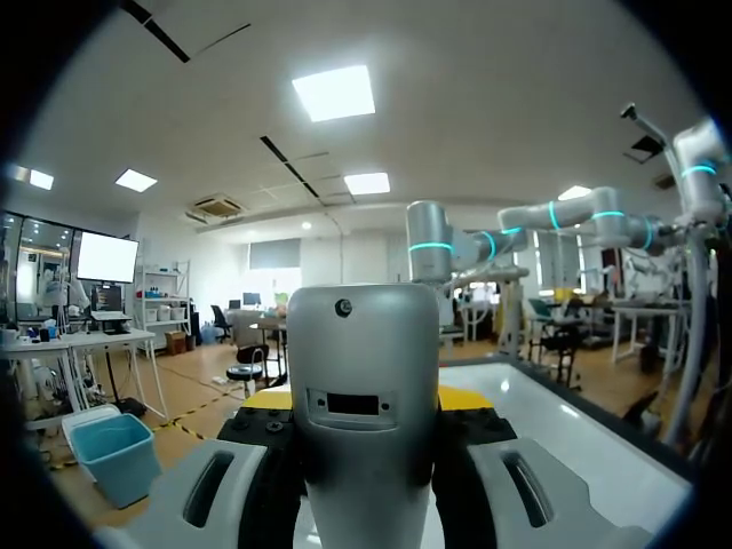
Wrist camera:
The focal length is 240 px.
Input: Tell me the distance between the camera and point (196,275). Give it in m. Format: JSON
Output: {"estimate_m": 4.20}
Input: I need the actual distance from point (188,284) to point (462,246), not the on-screen one. Give it in m. Format: JSON
Output: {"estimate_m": 5.02}
Input: camera distance: point (462,246) less than point (199,168)? Format: JSON
Output: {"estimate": true}
Input: Find the distance between point (196,275) and point (220,170). Give it in m. Format: JSON
Output: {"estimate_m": 2.83}
Input: between point (392,150) and point (484,184) which is further from camera
Format: JSON
Output: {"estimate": "point (484,184)"}
